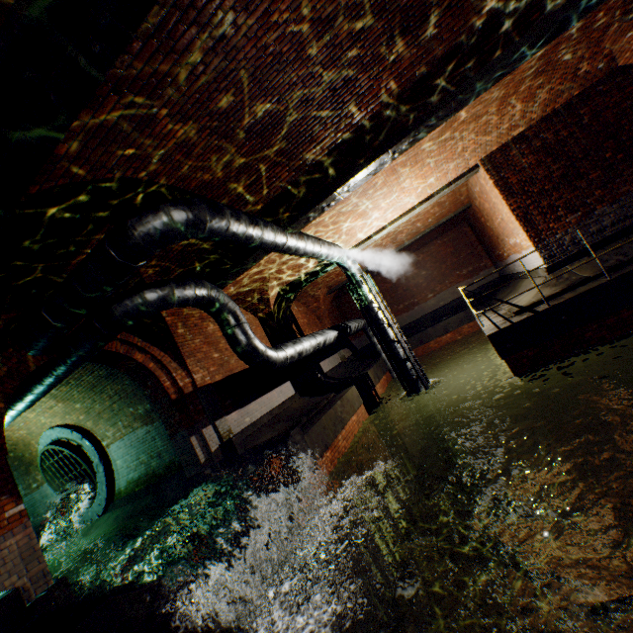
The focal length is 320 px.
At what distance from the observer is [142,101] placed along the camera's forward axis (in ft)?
10.4

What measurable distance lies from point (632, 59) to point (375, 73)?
8360 millimetres

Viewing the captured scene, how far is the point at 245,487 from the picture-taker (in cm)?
630

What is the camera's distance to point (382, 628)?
671 cm

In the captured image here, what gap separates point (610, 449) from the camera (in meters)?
7.21

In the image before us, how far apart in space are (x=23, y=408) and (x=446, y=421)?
11742 millimetres

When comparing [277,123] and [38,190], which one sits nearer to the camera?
[38,190]

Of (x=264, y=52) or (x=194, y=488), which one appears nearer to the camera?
(x=264, y=52)

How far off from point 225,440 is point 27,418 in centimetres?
734

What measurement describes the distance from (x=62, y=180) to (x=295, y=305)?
1291 cm

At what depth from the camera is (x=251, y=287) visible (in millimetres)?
11180

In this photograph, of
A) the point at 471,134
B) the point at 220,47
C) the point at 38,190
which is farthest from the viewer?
the point at 471,134

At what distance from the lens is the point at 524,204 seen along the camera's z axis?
30.5ft

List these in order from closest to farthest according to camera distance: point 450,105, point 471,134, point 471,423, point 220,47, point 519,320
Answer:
point 220,47 < point 450,105 < point 519,320 < point 471,134 < point 471,423

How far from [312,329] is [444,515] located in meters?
9.54

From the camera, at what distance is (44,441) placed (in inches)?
428

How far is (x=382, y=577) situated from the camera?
7551 millimetres

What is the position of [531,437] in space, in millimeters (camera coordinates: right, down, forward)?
(7694, 4334, 11320)

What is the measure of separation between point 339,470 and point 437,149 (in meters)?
8.57

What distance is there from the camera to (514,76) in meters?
6.63

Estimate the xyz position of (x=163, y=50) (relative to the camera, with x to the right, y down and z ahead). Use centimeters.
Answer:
(-136, -236, 282)

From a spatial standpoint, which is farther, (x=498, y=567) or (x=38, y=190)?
(x=498, y=567)

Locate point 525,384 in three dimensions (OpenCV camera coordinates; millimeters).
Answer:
(5122, 1659, 7750)
